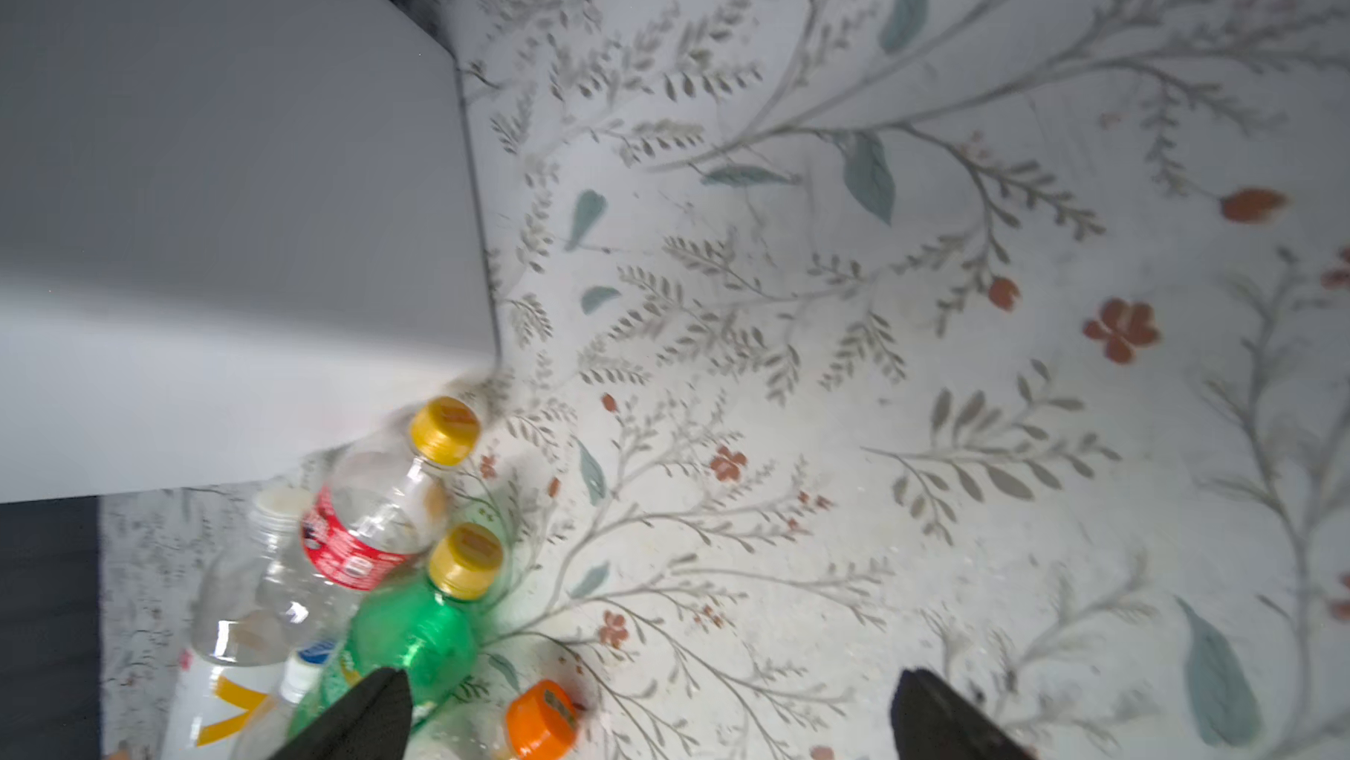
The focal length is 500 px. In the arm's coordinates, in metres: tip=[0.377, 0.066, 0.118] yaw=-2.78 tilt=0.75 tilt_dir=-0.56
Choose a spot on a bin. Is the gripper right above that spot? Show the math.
Bin: at (196, 207)
Spot straight below the gripper: (790, 580)
Gap right in the picture: about -0.152 m
Gap up in the picture: about 0.118 m
Picture right, in the arm's axes = (cos(yaw), sin(yaw)) = (cos(-2.78), sin(-2.78)) = (-0.935, -0.354)
Picture up, in the arm's axes = (-sin(yaw), cos(yaw)) = (0.354, -0.935)
Move = gap right * picture right + gap up * picture up = -0.152 * (-0.935, -0.354) + 0.118 * (0.354, -0.935) = (0.184, -0.057) m
New position = tip + move = (0.377, 0.066) + (0.184, -0.057) = (0.561, 0.009) m
Length of the move = sqrt(0.184^2 + (-0.057)^2) = 0.193 m
Lined up (within 0.02 m)? 0.193 >= 0.02, so no
